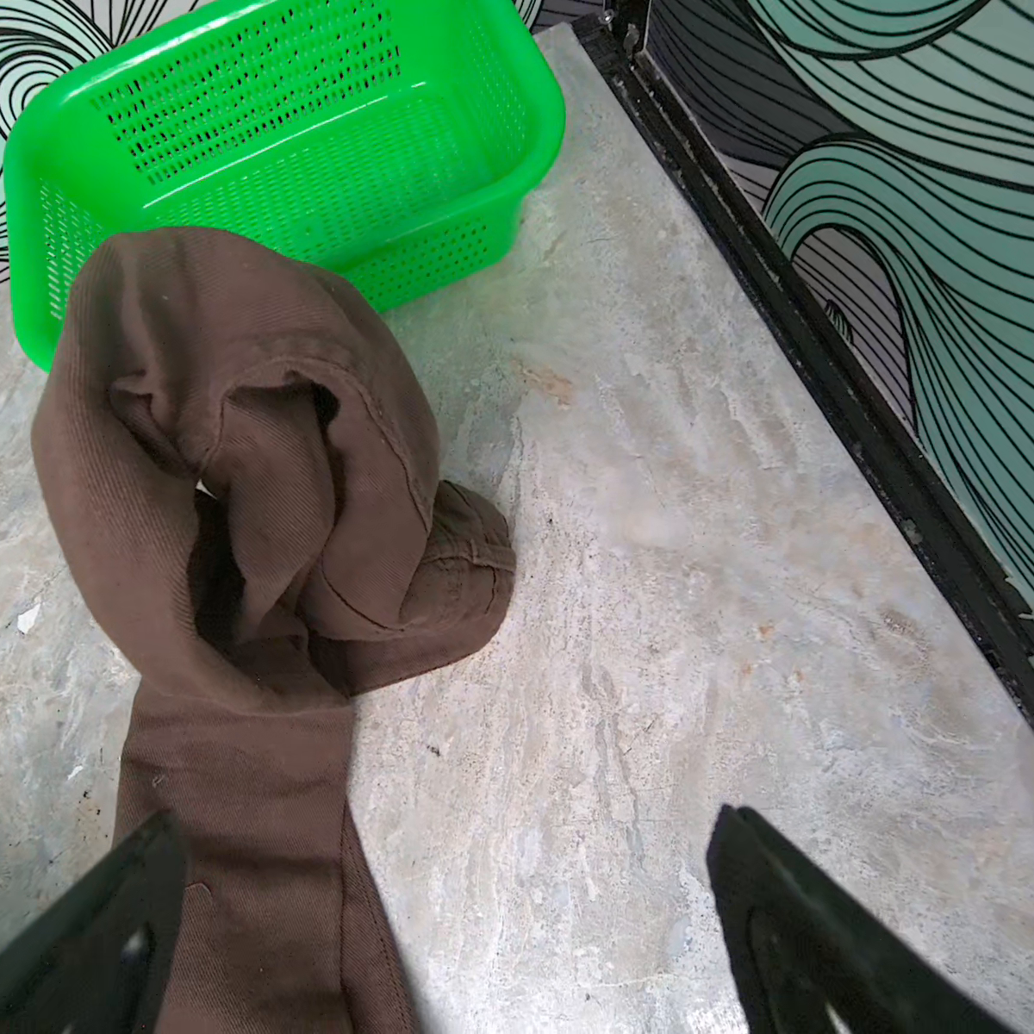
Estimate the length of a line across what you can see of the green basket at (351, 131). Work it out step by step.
True size ≈ 38.6 cm
Edge pixels: (8, 206), (564, 108)
Apparent size = √((564 − 8)² + (206 − 108)²) = 565 px
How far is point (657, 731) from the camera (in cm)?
33.1
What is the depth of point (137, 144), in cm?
48.1
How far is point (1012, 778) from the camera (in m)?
0.296
